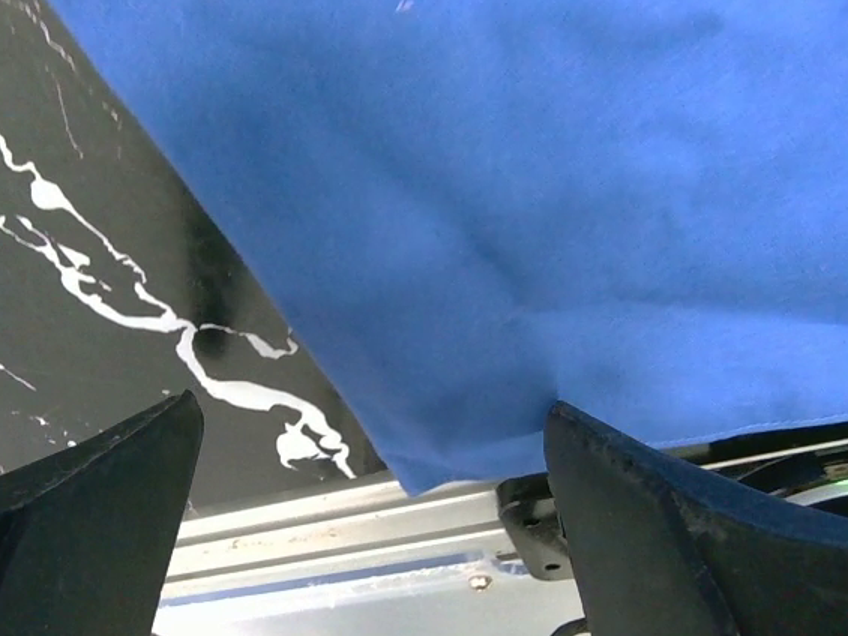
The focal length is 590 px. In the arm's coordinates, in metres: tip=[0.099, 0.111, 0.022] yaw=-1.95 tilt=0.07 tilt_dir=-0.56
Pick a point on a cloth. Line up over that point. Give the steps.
Cloth: at (512, 194)
Where the gripper would land: (369, 401)
Gap right in the image ≈ 0.026 m
Gap up in the image ≈ 0.062 m
Image right, in the arm's axes = (cos(yaw), sin(yaw)) = (cos(-1.95), sin(-1.95)) = (-0.370, -0.929)
Image up, in the arm's axes = (-sin(yaw), cos(yaw)) = (0.929, -0.370)
Move = gap right · image right + gap up · image up = 0.026 · (-0.370, -0.929) + 0.062 · (0.929, -0.370) = (0.048, -0.047) m
New position = tip + move = (0.099, 0.111) + (0.048, -0.047) = (0.147, 0.064) m
Length of the move = √(0.048² + (-0.047)²) = 0.067 m
Lined up before the move (within 0.02 m)? 0.067 ≥ 0.02, so no
